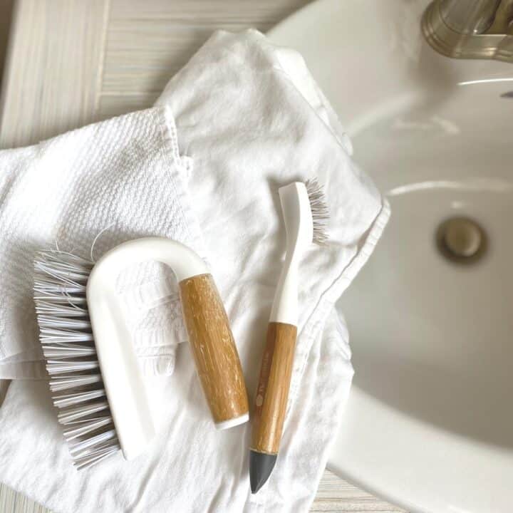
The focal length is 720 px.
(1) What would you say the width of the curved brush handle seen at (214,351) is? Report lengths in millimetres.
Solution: 26 millimetres.
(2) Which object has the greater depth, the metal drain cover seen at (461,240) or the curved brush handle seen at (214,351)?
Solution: The metal drain cover.
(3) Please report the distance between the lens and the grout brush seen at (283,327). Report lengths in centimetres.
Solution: 47.3 centimetres.
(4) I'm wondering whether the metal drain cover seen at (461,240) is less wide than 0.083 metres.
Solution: Yes.
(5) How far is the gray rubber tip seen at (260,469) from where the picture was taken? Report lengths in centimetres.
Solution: 45.6 centimetres.
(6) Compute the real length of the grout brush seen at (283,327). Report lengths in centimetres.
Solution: 20.6 centimetres.
